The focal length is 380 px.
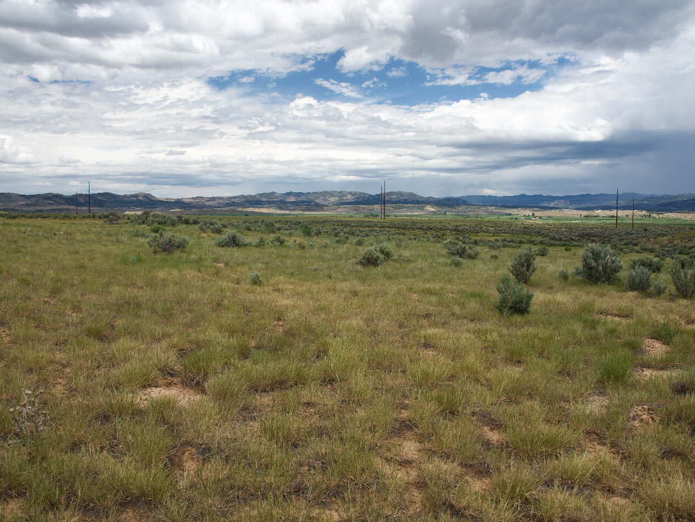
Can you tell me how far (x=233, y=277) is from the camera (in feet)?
41.1

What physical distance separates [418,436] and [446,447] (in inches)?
14.0

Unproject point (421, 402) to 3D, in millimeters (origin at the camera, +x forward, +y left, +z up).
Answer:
(4549, -886, -1699)

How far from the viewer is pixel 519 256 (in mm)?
14710

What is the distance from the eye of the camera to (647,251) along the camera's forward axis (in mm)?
35511

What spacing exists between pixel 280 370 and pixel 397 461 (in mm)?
2296

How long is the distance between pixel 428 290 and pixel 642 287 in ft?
25.1

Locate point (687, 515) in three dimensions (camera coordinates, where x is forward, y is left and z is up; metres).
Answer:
(3.02, -2.68, -2.00)

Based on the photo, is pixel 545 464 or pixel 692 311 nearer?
pixel 545 464

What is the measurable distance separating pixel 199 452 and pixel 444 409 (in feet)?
9.14

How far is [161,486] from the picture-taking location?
9.96 feet

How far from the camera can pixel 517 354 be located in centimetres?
647

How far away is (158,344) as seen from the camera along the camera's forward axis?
624cm

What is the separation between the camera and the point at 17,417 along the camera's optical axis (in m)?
3.59

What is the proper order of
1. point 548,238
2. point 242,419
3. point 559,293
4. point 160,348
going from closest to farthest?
point 242,419 < point 160,348 < point 559,293 < point 548,238

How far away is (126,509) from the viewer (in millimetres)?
2960

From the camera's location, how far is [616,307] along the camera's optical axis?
10.1 meters

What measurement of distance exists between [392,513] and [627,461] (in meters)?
2.44

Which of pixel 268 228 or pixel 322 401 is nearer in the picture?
pixel 322 401

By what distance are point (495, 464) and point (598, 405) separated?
2.13m

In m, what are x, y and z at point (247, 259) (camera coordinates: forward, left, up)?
(16.72, 4.49, 0.07)

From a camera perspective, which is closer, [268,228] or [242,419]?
[242,419]

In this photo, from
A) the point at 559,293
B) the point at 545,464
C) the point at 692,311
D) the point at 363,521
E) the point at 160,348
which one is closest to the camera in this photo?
the point at 363,521
